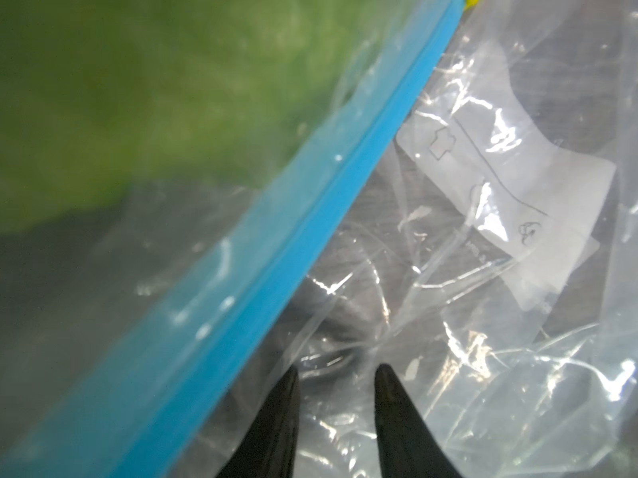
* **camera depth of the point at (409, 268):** 0.102 m
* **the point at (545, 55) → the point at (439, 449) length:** 0.135 m
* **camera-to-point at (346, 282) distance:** 0.098 m
